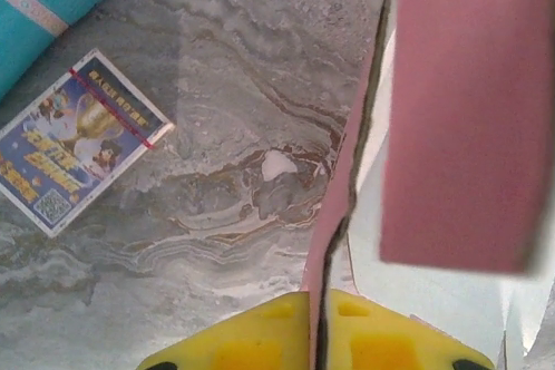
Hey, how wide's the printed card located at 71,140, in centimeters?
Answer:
Something like 6.0 centimeters.
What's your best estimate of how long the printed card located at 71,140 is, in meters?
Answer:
Roughly 0.087 meters at its longest.
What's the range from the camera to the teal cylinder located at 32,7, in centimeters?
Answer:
Roughly 21.7 centimeters from the viewpoint.
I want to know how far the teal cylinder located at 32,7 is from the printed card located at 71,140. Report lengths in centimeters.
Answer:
7.0 centimeters or so.
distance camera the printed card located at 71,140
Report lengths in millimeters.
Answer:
Looks like 235 millimeters.
